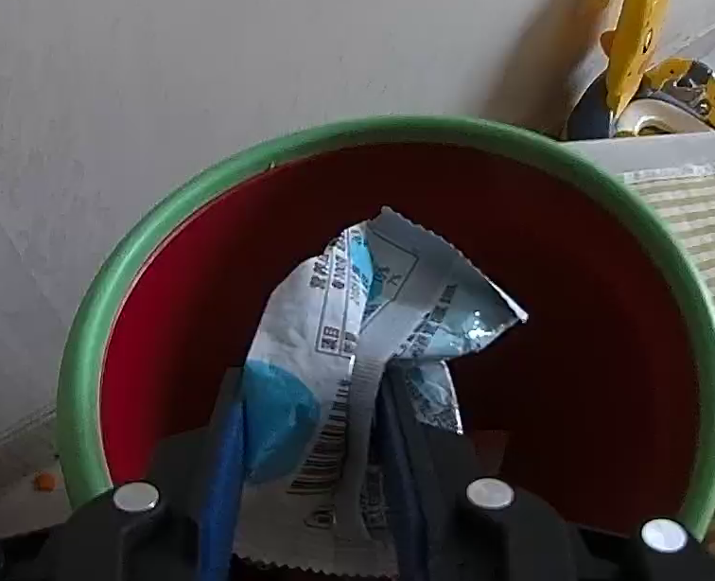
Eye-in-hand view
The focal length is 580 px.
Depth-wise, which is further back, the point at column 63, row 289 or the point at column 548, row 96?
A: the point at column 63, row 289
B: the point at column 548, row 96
B
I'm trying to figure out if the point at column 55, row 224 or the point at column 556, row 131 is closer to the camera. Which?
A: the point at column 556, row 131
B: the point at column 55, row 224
B
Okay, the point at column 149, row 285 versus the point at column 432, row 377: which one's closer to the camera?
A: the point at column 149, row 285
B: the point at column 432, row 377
B
